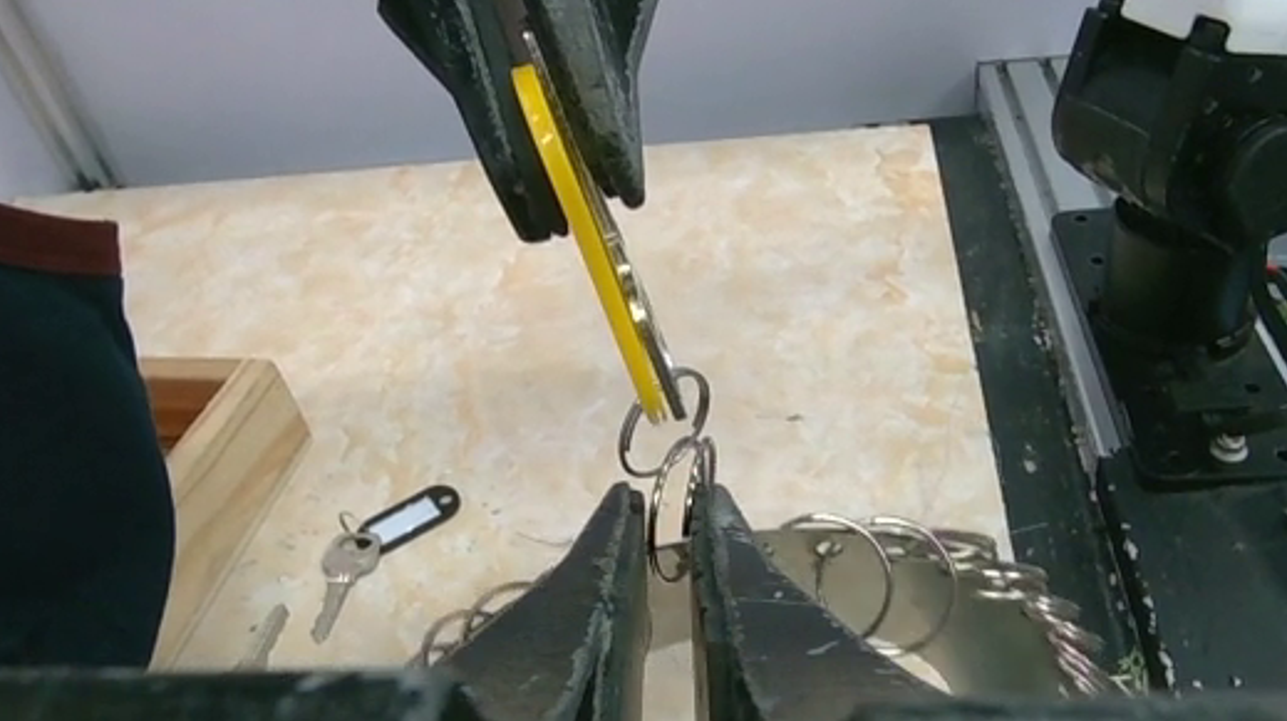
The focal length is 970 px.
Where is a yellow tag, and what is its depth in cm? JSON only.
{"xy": [588, 234], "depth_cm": 10.8}
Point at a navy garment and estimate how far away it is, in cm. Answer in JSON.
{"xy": [16, 501], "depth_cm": 28.4}
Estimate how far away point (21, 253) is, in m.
0.27
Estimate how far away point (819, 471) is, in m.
0.42
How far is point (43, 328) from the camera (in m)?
0.28
